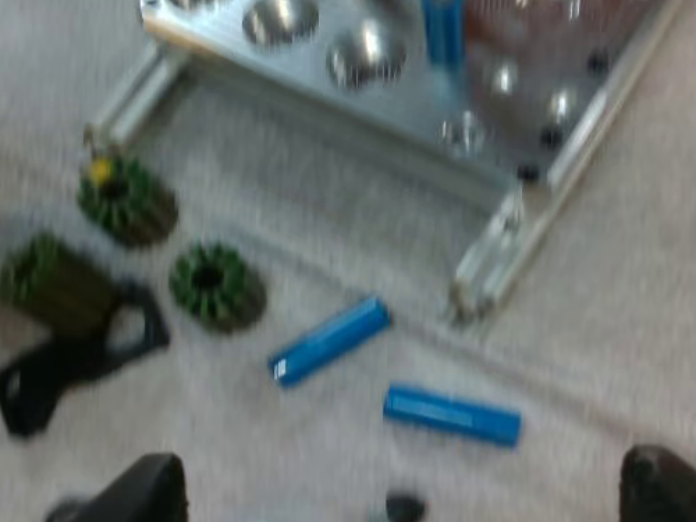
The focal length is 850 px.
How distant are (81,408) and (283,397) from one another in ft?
0.350

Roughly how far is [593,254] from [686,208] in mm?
53

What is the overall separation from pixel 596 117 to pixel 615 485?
0.563 ft

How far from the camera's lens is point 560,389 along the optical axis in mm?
410

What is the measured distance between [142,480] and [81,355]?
359mm

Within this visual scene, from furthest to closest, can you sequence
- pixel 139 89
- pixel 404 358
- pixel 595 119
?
pixel 139 89 → pixel 404 358 → pixel 595 119

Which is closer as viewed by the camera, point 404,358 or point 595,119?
point 595,119

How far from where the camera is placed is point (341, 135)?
1.468ft

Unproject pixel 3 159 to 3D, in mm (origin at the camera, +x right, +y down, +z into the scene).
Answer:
(-203, -60, 505)

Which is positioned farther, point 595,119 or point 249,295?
point 249,295

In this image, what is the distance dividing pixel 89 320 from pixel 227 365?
0.072m

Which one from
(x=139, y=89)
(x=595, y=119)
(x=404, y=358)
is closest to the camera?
(x=595, y=119)

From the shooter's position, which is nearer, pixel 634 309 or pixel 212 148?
pixel 634 309

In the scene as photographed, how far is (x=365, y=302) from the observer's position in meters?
0.426

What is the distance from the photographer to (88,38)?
0.529 m

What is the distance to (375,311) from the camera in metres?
0.423

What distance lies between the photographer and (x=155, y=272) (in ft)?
1.523

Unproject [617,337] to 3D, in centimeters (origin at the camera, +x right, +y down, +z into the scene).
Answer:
(13.2, 3.8, 41.6)

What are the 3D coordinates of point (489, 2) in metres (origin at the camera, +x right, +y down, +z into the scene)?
(0.071, -0.130, 0.428)

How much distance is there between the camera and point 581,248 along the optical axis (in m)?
0.434

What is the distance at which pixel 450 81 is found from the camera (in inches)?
16.35

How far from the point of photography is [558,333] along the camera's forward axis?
1.379 ft

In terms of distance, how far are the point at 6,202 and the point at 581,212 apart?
32.3cm
